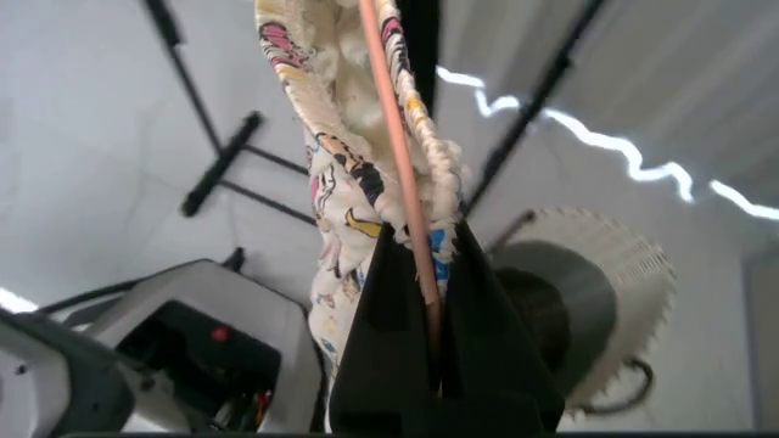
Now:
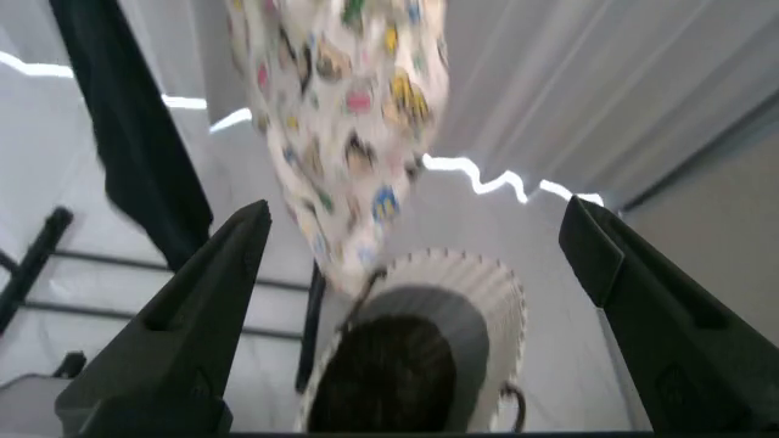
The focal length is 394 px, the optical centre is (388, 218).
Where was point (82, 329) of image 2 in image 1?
[255, 210]
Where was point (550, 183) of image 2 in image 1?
[723, 185]
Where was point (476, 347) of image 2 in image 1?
[600, 322]
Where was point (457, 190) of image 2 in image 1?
[612, 169]
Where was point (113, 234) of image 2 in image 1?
[288, 142]
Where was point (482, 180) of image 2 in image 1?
[642, 167]
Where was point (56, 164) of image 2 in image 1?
[257, 76]
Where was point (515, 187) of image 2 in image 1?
[679, 182]
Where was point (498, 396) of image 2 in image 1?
[621, 365]
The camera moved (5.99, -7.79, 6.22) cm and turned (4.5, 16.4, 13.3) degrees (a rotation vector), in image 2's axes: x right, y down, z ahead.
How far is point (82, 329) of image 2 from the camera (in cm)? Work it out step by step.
Match in image 1: (255, 210)
Lens distortion: small
Without the rotation = (255, 210) rotated by (-4.5, -16.4, -13.3) degrees = (118, 292)
Shift in y = 292 − 329 = -37 px
Pixels from centre = 292 − 218 = 74 px
Depth = (focal length × move down − pixels from centre × move ahead) / shift = (394 × (-7.79) − 74 × 6.22) / (-37) = (-3069.26 − 460.28) / (-37) = -3529.54 / (-37) = 95.4 cm
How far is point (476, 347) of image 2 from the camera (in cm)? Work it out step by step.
Match in image 1: (600, 322)
Lens distortion: small
Without the rotation = (600, 322) rotated by (-4.5, -16.4, -13.3) degrees = (493, 307)
Shift in y = 307 − 347 = -40 px
Pixels from centre = 307 − 218 = 89 px
Depth = (focal length × move down − pixels from centre × move ahead) / shift = (394 × (-7.79) − 89 × 6.22) / (-40) = (-3069.26 − 553.58) / (-40) = -3622.84 / (-40) = 90.6 cm
